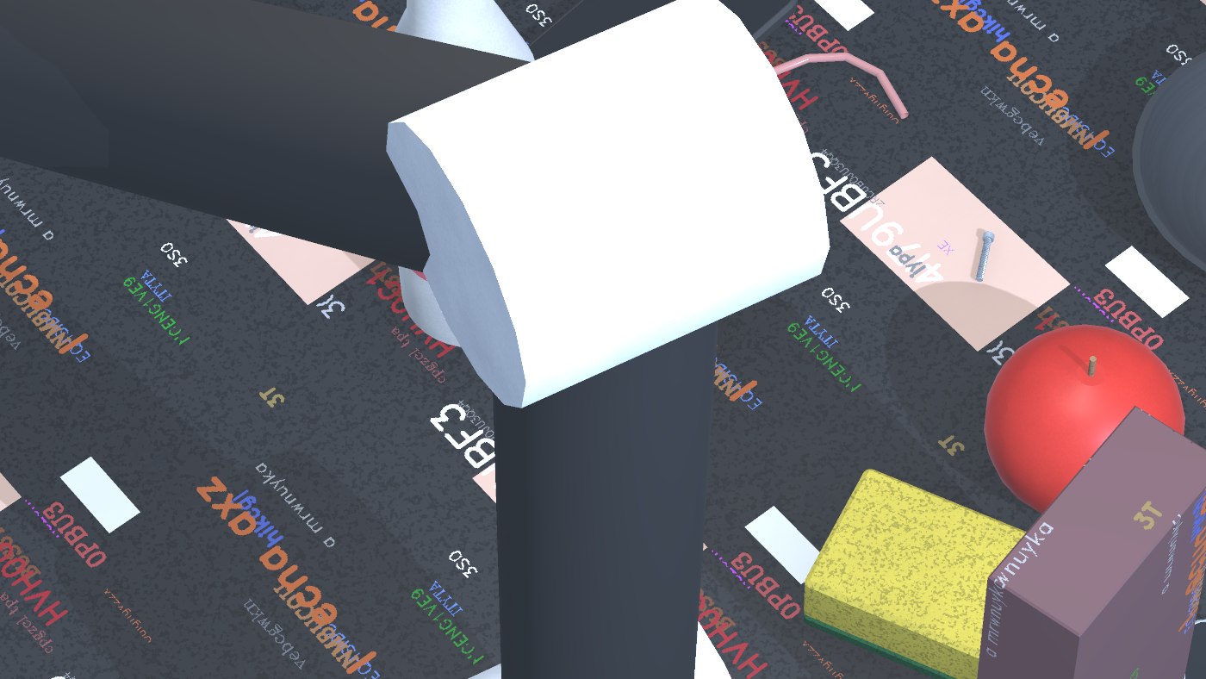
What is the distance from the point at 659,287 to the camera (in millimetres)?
1019

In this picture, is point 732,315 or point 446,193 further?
point 732,315

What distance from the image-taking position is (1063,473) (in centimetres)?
150.7

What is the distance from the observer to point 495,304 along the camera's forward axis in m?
1.01

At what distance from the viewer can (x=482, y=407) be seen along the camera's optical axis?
1.59 m

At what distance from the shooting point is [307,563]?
5.095 feet

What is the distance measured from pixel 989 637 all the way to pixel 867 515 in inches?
6.54

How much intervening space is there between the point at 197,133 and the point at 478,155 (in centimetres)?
12.7

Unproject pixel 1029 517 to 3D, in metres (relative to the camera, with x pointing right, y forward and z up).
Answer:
(0.164, 1.556, -0.068)

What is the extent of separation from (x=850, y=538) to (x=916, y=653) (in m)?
0.05

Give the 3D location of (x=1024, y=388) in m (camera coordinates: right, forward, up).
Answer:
(0.158, 1.514, -0.018)

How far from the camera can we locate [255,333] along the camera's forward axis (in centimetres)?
161.3

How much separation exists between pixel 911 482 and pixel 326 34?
52.7 cm

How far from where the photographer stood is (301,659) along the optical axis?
1.53 meters

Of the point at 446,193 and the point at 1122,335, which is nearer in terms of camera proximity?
the point at 446,193

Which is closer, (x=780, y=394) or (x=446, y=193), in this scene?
(x=446, y=193)

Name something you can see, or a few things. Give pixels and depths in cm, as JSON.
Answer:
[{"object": "sponge", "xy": [907, 576], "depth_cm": 150.7}]

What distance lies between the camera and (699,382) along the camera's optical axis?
109.7cm
